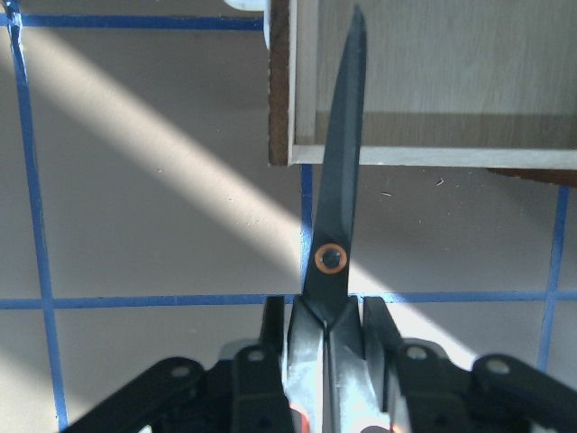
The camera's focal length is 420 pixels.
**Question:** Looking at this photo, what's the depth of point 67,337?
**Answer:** 38.9 cm

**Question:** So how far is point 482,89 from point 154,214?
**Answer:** 27.4 cm

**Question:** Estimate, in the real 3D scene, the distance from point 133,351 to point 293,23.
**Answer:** 33.1 cm

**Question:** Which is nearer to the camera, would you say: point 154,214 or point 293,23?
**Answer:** Point 293,23

